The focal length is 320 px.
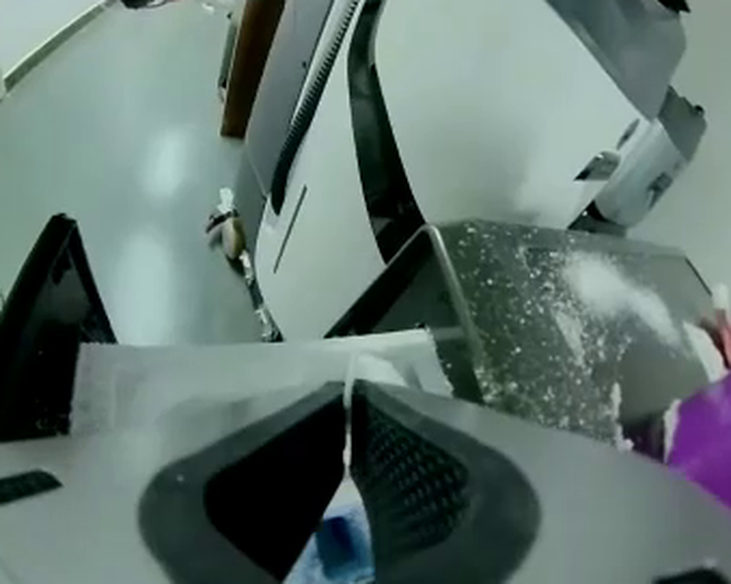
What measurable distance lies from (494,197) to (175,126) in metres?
1.401

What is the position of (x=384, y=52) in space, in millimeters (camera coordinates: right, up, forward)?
(28, 296, 334)

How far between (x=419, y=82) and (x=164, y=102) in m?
1.473

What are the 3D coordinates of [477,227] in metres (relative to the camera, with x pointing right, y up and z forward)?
(0.058, 0.032, 0.161)

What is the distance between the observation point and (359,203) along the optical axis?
44.0 cm

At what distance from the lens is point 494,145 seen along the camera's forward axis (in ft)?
1.053

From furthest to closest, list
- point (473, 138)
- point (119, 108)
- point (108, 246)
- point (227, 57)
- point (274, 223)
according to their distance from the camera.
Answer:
1. point (227, 57)
2. point (119, 108)
3. point (108, 246)
4. point (274, 223)
5. point (473, 138)

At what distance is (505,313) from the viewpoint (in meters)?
0.134

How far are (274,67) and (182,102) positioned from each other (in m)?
1.068

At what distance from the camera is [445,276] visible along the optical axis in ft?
0.454

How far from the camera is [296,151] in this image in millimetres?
519

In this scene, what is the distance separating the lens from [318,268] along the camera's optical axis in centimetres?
56.2

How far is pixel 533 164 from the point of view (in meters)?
0.330

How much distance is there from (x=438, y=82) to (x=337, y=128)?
0.170 metres

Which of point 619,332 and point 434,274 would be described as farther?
point 619,332

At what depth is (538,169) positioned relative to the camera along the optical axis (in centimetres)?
33.6

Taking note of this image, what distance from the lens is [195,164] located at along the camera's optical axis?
3.679ft

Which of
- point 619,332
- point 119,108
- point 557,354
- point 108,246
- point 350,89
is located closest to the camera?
point 557,354

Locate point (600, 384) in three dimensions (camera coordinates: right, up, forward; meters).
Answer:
(0.110, -0.048, 0.137)

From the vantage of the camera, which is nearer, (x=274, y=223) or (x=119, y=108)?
(x=274, y=223)

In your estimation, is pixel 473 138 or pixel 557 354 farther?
pixel 473 138

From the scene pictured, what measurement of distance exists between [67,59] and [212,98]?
33.70 inches

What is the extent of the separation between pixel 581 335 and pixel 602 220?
3.095 ft
